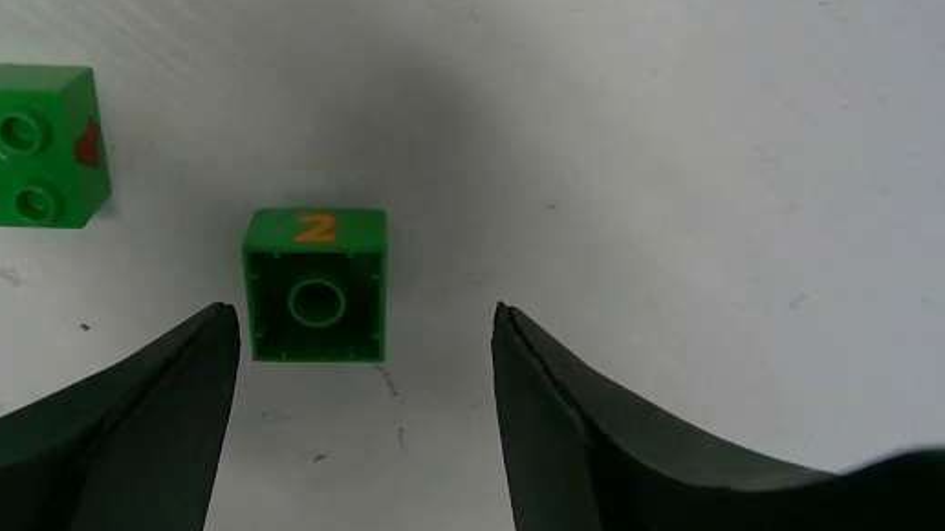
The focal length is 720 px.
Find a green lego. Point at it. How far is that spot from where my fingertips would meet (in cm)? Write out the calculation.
Where the fingertips would meet: pixel (363, 319), depth ≈ 14.9 cm
Green lego: pixel (10, 132), depth ≈ 14.7 cm
Forward = object depth − fingertip depth = 14.7 − 14.9 = -0.2 cm
Right of the fingertips ≈ -7.3 cm
Down from the fingertips ≈ -3.9 cm
Total distance = √(forward² + right² + down²) = √((-0.2)² + (-7.3)² + (-3.9)²) = 8.3 cm
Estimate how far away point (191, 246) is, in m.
0.182
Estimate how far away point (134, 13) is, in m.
0.155
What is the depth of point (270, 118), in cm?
16.6
